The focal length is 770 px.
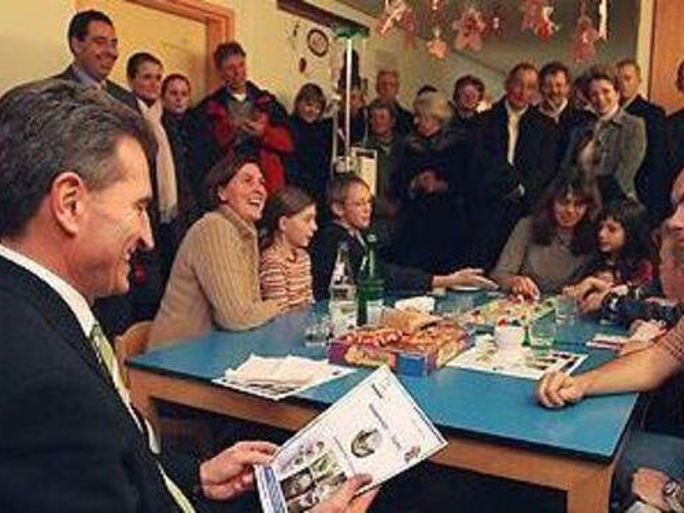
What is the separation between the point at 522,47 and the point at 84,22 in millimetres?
7459

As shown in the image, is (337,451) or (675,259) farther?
(675,259)

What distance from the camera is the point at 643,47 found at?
14.6 feet

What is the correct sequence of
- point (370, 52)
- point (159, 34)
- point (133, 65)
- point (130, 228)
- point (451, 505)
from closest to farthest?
point (130, 228) → point (451, 505) → point (133, 65) → point (159, 34) → point (370, 52)

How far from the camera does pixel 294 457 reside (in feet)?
4.07

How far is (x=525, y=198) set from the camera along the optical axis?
3.90 meters

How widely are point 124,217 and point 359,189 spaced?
7.68ft

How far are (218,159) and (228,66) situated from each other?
20.2 inches

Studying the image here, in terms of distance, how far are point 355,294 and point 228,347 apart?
0.54 metres

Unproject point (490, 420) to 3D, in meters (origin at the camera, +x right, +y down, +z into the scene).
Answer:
(0.29, 0.32, 1.53)

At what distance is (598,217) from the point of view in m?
3.07

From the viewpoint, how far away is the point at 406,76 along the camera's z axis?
816 centimetres

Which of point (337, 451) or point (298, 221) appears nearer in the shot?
point (337, 451)

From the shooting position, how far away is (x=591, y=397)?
171 cm

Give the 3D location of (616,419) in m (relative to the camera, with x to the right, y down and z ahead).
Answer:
(0.55, 0.33, 1.58)

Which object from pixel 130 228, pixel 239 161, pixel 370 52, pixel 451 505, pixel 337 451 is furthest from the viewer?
pixel 370 52

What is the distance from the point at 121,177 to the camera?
91 centimetres

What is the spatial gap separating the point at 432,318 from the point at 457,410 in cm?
62

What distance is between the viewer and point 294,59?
5.48 meters

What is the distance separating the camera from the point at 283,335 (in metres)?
2.25

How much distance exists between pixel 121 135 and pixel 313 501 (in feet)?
2.01

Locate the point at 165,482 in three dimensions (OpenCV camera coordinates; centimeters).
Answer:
(-23, 29, 100)

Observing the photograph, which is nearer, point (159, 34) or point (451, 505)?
point (451, 505)
